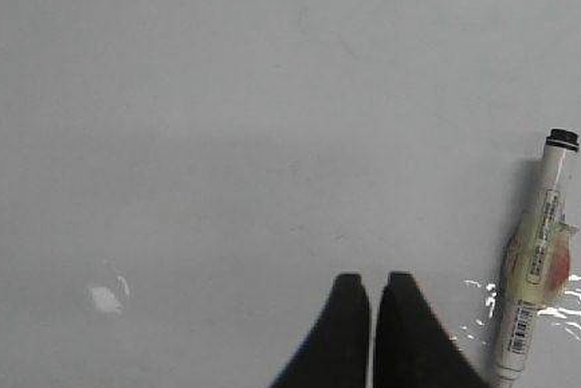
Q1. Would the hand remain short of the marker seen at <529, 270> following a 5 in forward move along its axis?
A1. Yes.

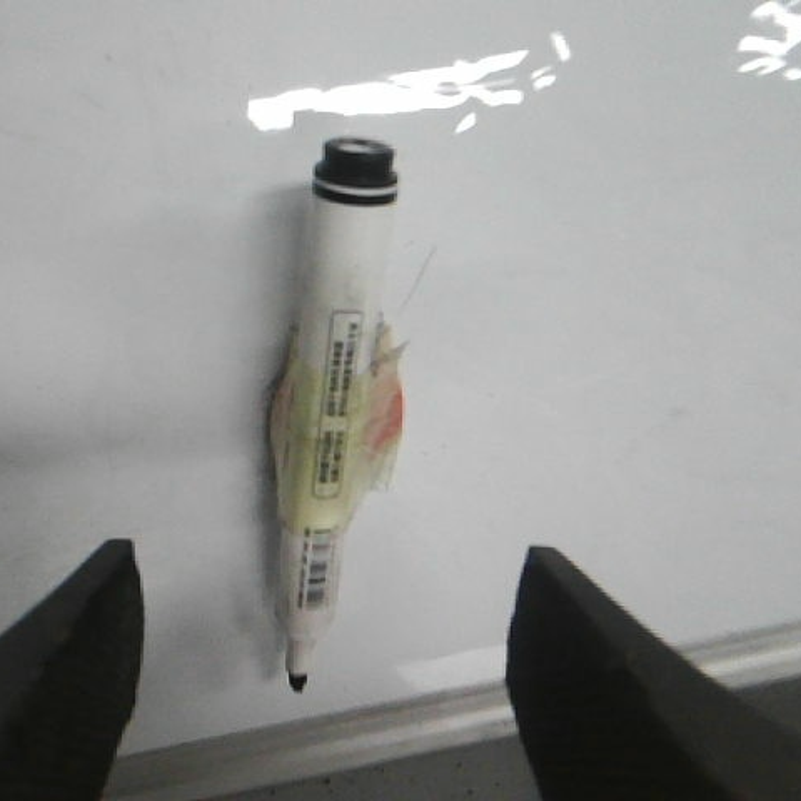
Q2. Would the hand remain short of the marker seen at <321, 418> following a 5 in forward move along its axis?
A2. No.

